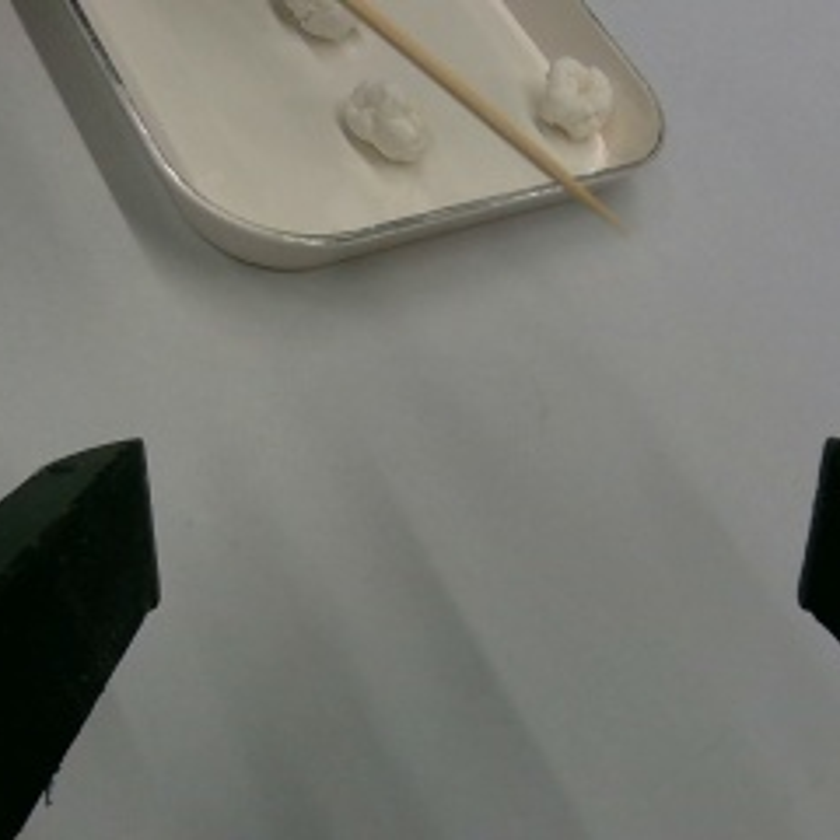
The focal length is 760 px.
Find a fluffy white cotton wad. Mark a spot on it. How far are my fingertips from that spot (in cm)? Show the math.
Where the fingertips would meet: pixel (468, 463), depth ~ 11.2 cm
Fluffy white cotton wad: pixel (379, 113), depth ~ 18.5 cm
Ahead = object depth - fingertip depth = 18.5 - 11.2 = 7.3 cm
Right of the fingertips ~ -1.6 cm
Down from the fingertips ~ -8.1 cm
Total distance = sqrt(ahead**2 + right**2 + down**2) = sqrt(7.3**2 + (-1.6)**2 + (-8.1)**2) = 11.0 cm
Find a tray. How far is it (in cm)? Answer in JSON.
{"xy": [201, 78], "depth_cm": 18.5}
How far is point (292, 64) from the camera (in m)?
0.199
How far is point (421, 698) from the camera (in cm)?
13.6
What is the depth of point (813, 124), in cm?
28.9
